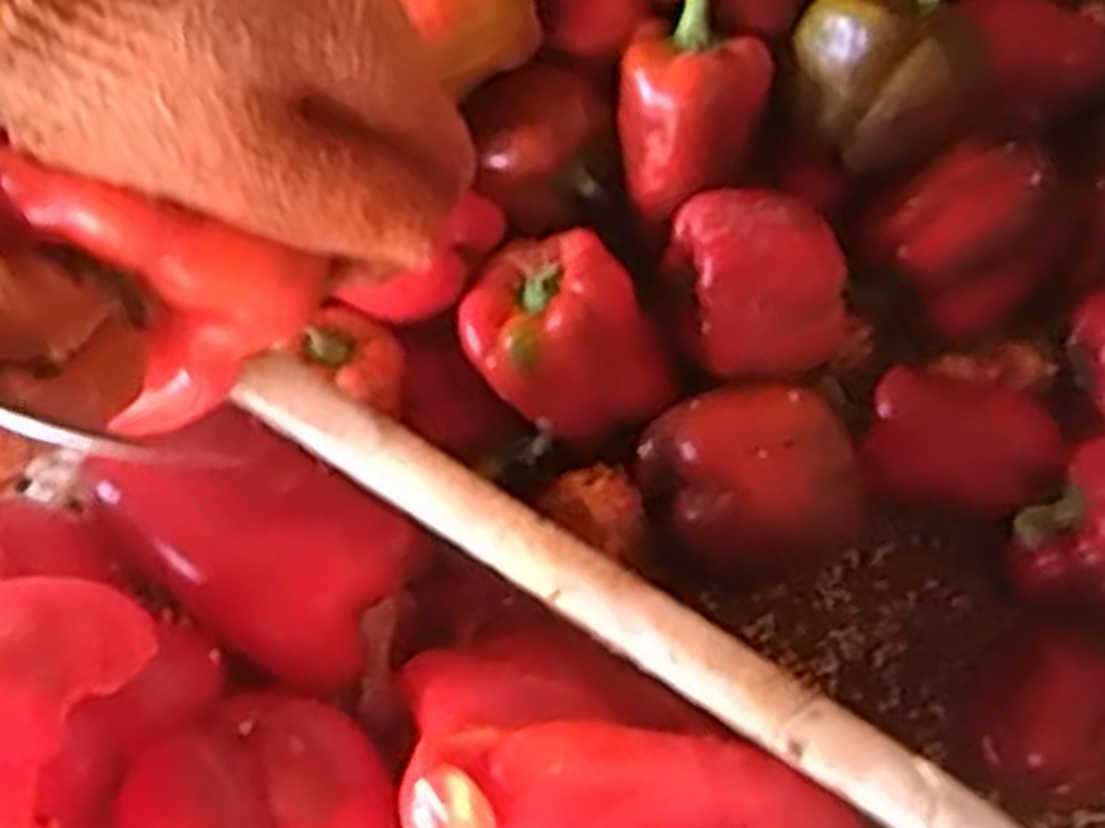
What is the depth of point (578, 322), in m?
0.65
